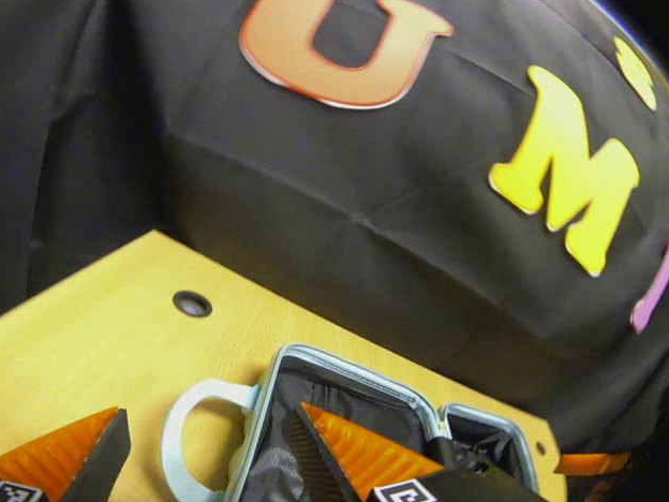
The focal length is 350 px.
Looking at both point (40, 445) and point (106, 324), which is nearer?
point (40, 445)

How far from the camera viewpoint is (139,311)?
0.302 m

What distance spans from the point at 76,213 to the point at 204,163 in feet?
0.840

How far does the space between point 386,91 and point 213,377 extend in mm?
464

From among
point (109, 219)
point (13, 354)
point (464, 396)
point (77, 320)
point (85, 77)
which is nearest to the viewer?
point (13, 354)

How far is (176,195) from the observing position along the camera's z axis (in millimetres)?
465

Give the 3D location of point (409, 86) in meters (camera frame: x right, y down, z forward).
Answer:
(0.129, -0.265, 0.440)

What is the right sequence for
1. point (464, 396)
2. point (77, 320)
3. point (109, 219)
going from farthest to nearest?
point (464, 396)
point (109, 219)
point (77, 320)

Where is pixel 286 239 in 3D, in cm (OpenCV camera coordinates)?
(-6.9, -1.9, 49.2)

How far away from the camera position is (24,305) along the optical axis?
0.206m

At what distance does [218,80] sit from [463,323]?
1.889 feet

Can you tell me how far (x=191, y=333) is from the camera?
32.3 centimetres

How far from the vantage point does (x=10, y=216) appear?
1.099ft

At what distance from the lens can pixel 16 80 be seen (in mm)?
257

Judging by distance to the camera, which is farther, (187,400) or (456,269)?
(456,269)

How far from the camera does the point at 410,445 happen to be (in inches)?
11.52

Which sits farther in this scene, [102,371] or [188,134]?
[188,134]

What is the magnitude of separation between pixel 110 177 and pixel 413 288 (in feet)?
1.704

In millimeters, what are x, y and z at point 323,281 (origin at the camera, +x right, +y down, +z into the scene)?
(-16, 52, 515)

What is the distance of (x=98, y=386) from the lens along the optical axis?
0.638ft

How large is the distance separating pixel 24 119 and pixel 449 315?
2.449 feet

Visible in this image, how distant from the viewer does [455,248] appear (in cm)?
50.6

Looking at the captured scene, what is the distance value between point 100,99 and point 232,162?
9.75 inches
